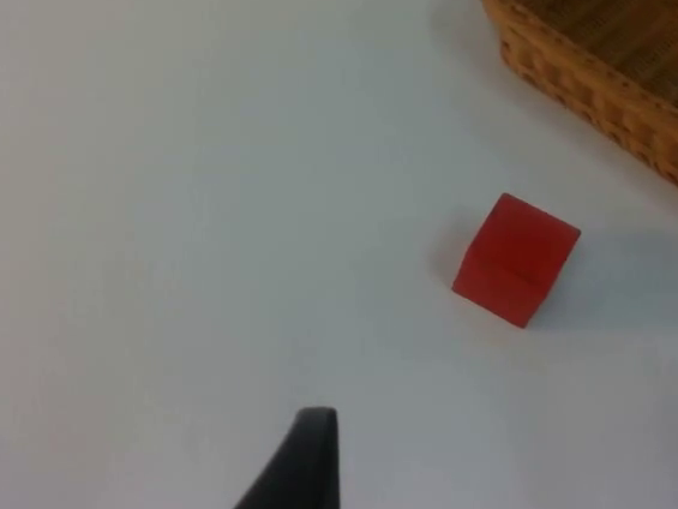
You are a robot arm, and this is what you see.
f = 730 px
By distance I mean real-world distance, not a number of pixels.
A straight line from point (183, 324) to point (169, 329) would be 0.8 cm long.
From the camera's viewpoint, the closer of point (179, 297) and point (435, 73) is point (179, 297).
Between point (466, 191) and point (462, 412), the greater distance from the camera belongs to point (466, 191).
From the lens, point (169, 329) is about 41.8 cm away.
